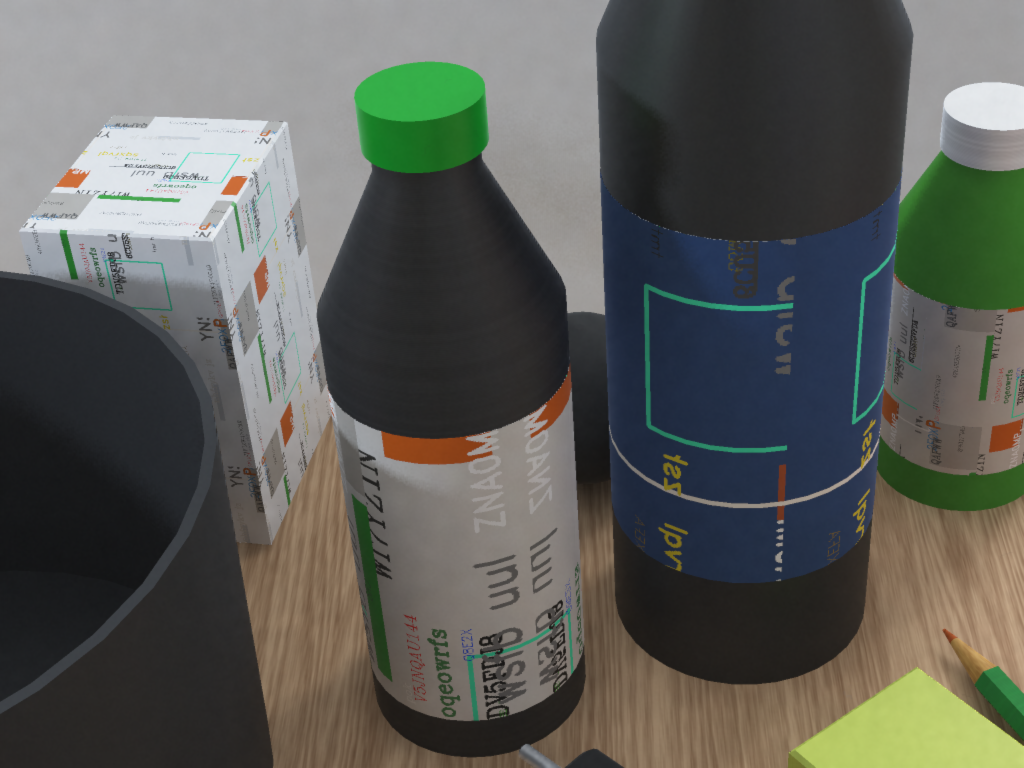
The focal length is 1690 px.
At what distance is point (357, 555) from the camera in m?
0.452

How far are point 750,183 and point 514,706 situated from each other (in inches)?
6.40

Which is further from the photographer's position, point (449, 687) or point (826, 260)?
point (449, 687)

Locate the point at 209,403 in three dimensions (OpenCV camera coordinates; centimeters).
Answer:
(-7.5, 0.5, 42.1)

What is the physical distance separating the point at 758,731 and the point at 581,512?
0.108m

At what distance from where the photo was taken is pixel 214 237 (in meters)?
0.483

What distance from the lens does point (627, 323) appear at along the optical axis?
0.437 meters

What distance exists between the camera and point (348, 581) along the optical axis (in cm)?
53.5

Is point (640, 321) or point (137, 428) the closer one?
point (640, 321)

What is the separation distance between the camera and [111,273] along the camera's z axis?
0.496m

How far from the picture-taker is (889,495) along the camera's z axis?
21.73 inches

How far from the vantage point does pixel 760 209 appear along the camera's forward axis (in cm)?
39.5

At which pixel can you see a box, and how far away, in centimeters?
(206, 281), 49.0 centimeters

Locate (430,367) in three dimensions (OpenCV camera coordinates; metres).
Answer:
(-0.019, -0.004, 0.394)

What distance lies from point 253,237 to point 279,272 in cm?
2.7

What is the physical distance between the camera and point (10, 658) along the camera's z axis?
51.0 cm

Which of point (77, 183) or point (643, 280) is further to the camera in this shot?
point (77, 183)

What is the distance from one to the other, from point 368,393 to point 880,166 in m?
0.133
